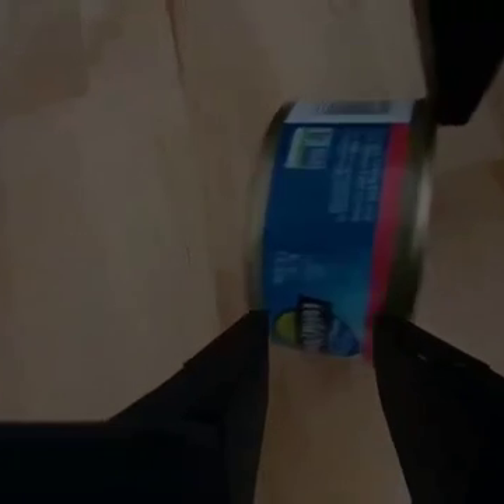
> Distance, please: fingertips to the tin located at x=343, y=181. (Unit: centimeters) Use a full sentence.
Right now, the tin located at x=343, y=181 is 3.7 centimeters from the gripper tips.
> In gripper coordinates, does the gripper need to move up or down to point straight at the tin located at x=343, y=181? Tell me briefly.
Move up.
